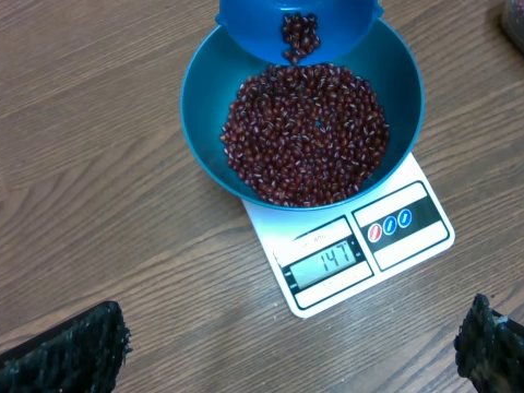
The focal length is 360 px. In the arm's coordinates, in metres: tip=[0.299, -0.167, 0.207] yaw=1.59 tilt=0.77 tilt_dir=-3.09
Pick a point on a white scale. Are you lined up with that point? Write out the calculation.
White scale: pixel (337, 249)
Where the gripper would land if lowered vertically: (304, 316)
Gap right in the image ≈ 0.028 m
Gap up in the image ≈ 0.054 m
Image right, in the arm's axes = (cos(yaw), sin(yaw)) = (cos(1.59), sin(1.59)) = (-0.019, 1.000)
Image up, in the arm's axes = (-sin(yaw), cos(yaw)) = (-1.000, -0.019)
Move = gap right * image right + gap up * image up = 0.028 * (-0.019, 1.000) + 0.054 * (-1.000, -0.019) = (-0.055, 0.027) m
Target = tip + move = (0.299, -0.167) + (-0.055, 0.027) = (0.244, -0.140) m
Distance to move = sqrt((-0.055)^2 + 0.027^2) = 0.061 m
Lined up (within 0.02 m)? 0.061 >= 0.02, so no
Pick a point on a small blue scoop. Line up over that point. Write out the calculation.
Small blue scoop: pixel (250, 18)
Where the gripper would land if lowered vertically: (304, 316)
Gap right in the image ≈ -0.040 m
Gap up in the image ≈ 0.211 m
Image right, in the arm's axes = (cos(yaw), sin(yaw)) = (cos(1.59), sin(1.59)) = (-0.019, 1.000)
Image up, in the arm's axes = (-sin(yaw), cos(yaw)) = (-1.000, -0.019)
Move = gap right * image right + gap up * image up = -0.040 * (-0.019, 1.000) + 0.211 * (-1.000, -0.019) = (-0.210, -0.044) m
Target = tip + move = (0.299, -0.167) + (-0.210, -0.044) = (0.089, -0.211) m
Distance to move = sqrt((-0.210)^2 + (-0.044)^2) = 0.215 m
Already lined up (within 0.02 m)? 0.215 >= 0.02, so no
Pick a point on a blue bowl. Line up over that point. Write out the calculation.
Blue bowl: pixel (379, 60)
Where the gripper would land if lowered vertically: (304, 316)
Gap right in the image ≈ 0.059 m
Gap up in the image ≈ 0.192 m
Image right, in the arm's axes = (cos(yaw), sin(yaw)) = (cos(1.59), sin(1.59)) = (-0.019, 1.000)
Image up, in the arm's axes = (-sin(yaw), cos(yaw)) = (-1.000, -0.019)
Move = gap right * image right + gap up * image up = 0.059 * (-0.019, 1.000) + 0.192 * (-1.000, -0.019) = (-0.193, 0.055) m
Target = tip + move = (0.299, -0.167) + (-0.193, 0.055) = (0.106, -0.112) m
Distance to move = sqrt((-0.193)^2 + 0.055^2) = 0.201 m
Already lined up (within 0.02 m)? 0.201 >= 0.02, so no
